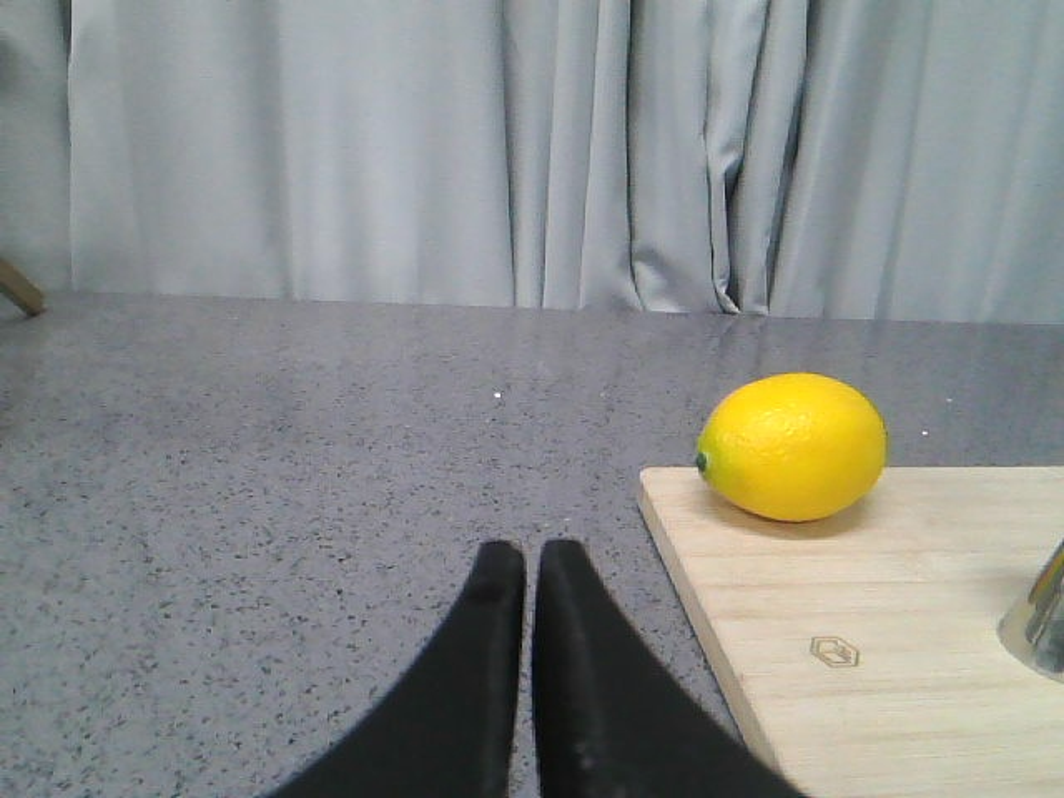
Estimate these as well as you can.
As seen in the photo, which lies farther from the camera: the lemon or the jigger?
The lemon.
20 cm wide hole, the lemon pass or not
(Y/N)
Y.
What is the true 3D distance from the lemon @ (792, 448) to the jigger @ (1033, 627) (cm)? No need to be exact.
11 cm.
